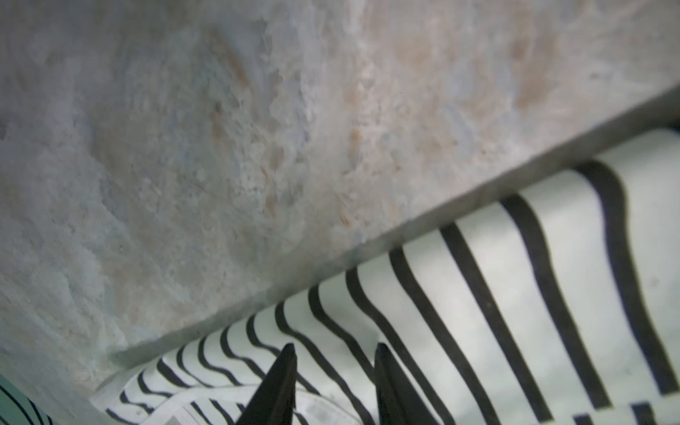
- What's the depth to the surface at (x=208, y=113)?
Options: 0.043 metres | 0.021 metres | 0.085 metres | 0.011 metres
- 0.085 metres
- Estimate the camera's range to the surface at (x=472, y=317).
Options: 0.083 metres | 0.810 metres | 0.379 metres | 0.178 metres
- 0.083 metres
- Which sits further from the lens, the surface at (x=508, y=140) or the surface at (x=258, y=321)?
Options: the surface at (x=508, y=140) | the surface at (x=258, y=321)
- the surface at (x=258, y=321)
